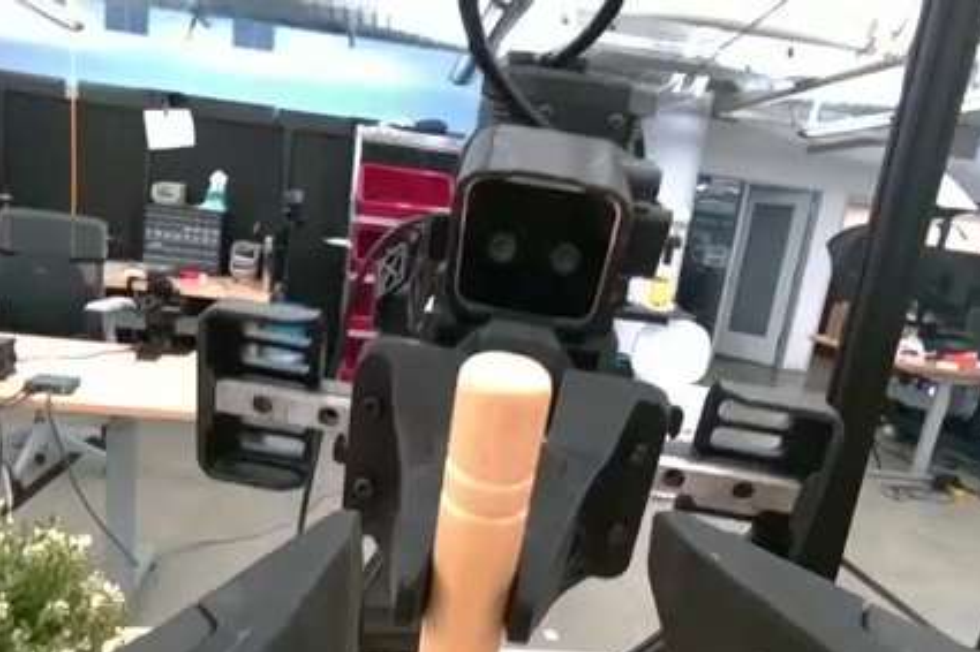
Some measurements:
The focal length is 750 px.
Q1. In the direction the fingers point, how far is the wooden handle seen at (473,542) ahead of the jaws? In millimeters, please. Digits only.
A1. 26

Q2. What lateral offset separates the wooden handle seen at (473,542) from the gripper's fingertips? In millimeters, please. Digits only. Count right as positive.
A2. -5

